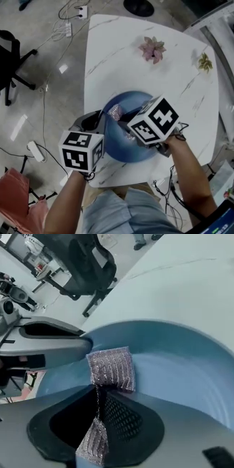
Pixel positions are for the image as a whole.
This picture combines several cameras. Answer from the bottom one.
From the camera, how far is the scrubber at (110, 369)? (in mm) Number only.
113
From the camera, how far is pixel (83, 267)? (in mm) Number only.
602
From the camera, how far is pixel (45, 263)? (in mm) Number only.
2270
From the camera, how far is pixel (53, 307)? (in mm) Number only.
1740
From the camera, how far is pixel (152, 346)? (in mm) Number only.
115
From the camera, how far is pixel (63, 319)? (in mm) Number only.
1472
